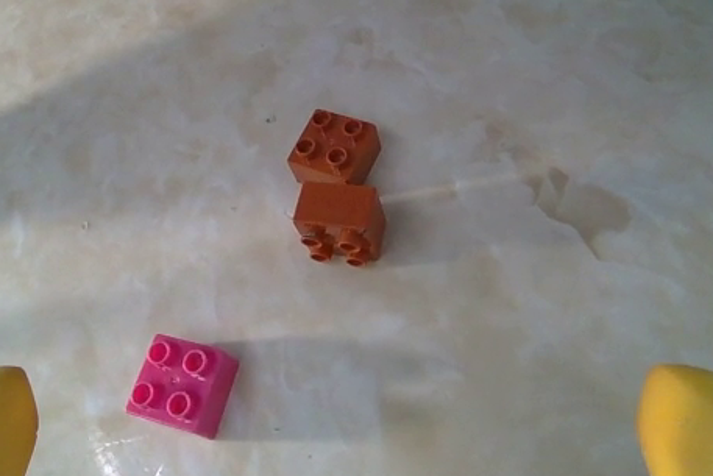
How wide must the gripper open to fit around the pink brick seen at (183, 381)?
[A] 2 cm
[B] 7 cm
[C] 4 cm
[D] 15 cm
C

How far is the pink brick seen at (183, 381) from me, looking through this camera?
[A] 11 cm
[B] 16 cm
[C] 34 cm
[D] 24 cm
D

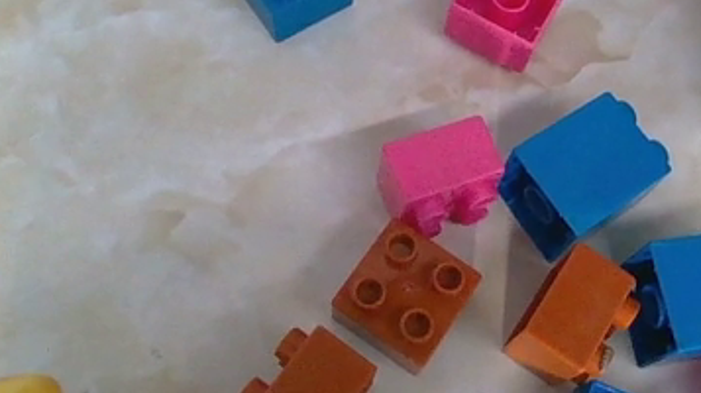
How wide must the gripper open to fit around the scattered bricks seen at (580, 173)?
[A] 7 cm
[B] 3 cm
B

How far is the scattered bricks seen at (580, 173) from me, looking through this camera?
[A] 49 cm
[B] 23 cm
B

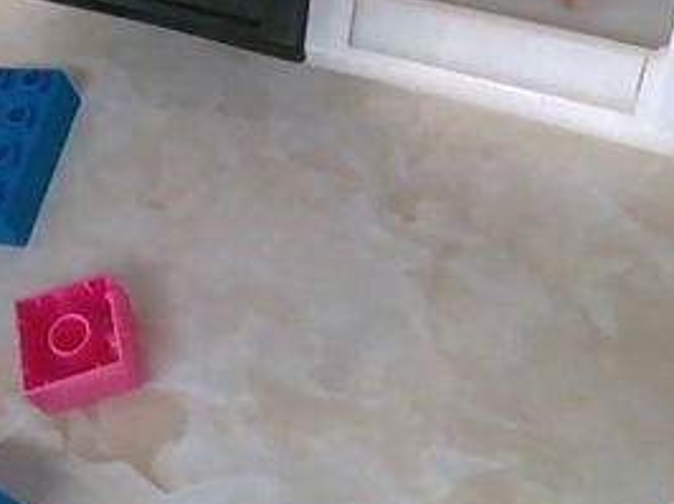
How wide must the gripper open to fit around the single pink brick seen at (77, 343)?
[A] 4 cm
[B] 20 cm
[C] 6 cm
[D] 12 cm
A

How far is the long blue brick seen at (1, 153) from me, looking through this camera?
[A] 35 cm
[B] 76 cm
A

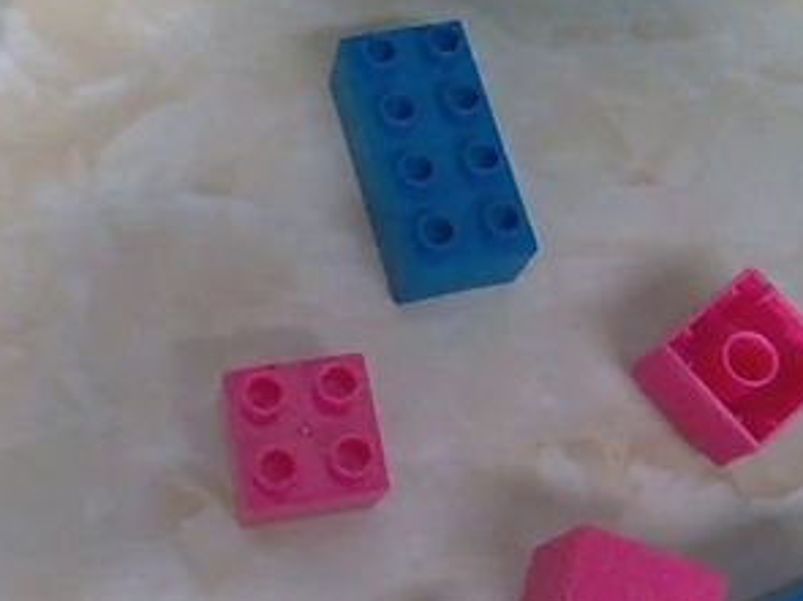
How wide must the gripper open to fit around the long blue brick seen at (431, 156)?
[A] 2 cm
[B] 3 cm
B

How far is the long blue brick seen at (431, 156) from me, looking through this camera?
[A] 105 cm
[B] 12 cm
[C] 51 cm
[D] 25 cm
D

